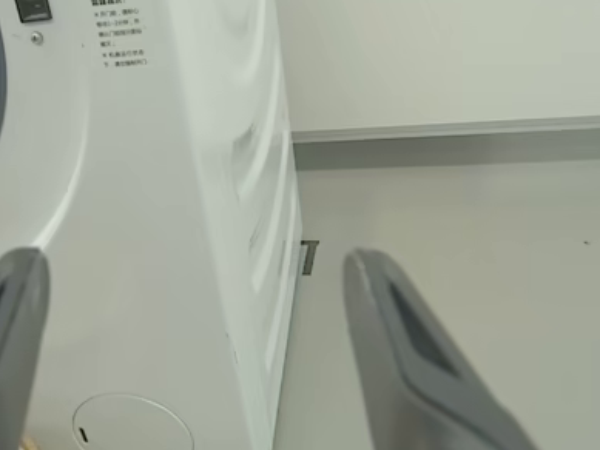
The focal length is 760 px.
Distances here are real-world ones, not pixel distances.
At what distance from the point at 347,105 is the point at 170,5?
674mm

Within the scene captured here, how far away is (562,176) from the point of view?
3.606ft

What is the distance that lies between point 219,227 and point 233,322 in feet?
0.271

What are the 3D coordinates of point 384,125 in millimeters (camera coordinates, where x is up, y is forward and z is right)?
(141, 1096, 115)

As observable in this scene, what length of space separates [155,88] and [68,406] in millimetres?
296

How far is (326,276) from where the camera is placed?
92.8 cm

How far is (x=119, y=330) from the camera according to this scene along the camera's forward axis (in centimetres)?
55.3

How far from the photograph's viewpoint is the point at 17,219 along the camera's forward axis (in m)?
0.522

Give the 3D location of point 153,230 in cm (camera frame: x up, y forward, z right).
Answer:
(-0.3, 50.2, -9.7)

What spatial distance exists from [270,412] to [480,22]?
58.5cm

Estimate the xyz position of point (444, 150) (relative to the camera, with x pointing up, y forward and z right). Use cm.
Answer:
(11.4, 119.0, 21.1)

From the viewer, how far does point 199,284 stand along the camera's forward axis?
526 millimetres

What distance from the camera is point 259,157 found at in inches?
26.58

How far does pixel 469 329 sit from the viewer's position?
0.836 meters

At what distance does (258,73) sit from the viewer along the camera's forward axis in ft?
2.227

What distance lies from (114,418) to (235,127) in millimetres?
254

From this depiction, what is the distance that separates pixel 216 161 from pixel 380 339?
0.421m

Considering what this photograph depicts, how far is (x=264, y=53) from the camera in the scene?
2.344ft
